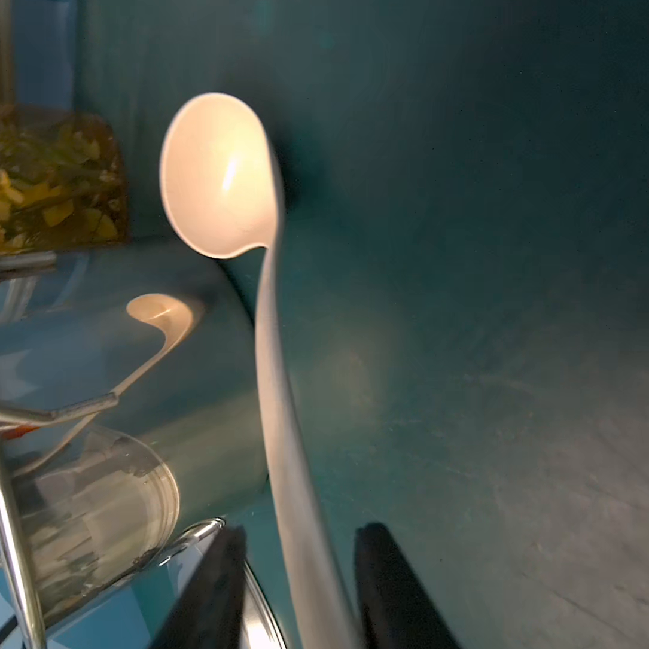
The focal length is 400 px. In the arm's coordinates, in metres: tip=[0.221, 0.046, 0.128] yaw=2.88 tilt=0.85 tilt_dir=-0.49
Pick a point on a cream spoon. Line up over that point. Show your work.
Cream spoon: at (221, 179)
Spot straight below the gripper: (508, 397)
Error right in the picture ≈ -0.169 m
Error up in the picture ≈ 0.087 m
Picture right, in the arm's axes = (cos(yaw), sin(yaw)) = (cos(2.88), sin(2.88)) = (-0.966, 0.259)
Picture up, in the arm's axes = (-sin(yaw), cos(yaw)) = (-0.259, -0.966)
Move = error right × picture right + error up × picture up = -0.169 × (-0.966, 0.259) + 0.087 × (-0.259, -0.966) = (0.141, -0.128) m
Target = tip + move = (0.221, 0.046) + (0.141, -0.128) = (0.362, -0.082) m
Distance to move = √(0.141² + (-0.128)²) = 0.190 m
Lined up before the move (within 0.02 m)? 0.190 ≥ 0.02, so no
